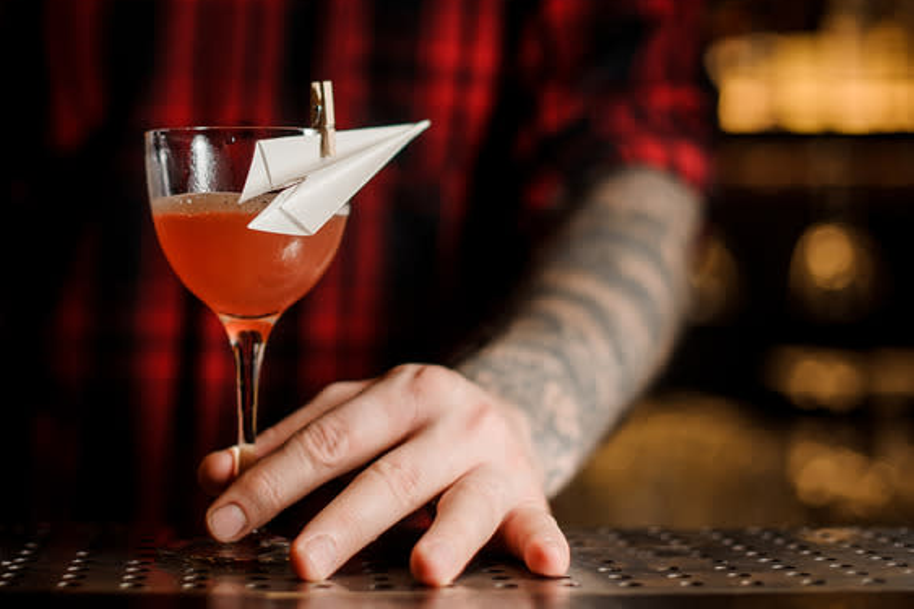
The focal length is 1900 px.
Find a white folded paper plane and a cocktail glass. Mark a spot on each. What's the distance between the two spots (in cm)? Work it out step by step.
White folded paper plane: at (319, 174), depth ≈ 62.3 cm
Cocktail glass: at (232, 267), depth ≈ 66.6 cm
Gap across the image ≈ 4.2 cm
Depth gap = 66.6 − 62.3 = 4.3 cm
Distance = √(gap across the image² + depth gap²) = √(4.2² + 4.3²) = 6.0 cm
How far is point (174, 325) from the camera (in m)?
0.992
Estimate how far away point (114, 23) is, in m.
0.987
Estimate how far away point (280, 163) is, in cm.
62.7
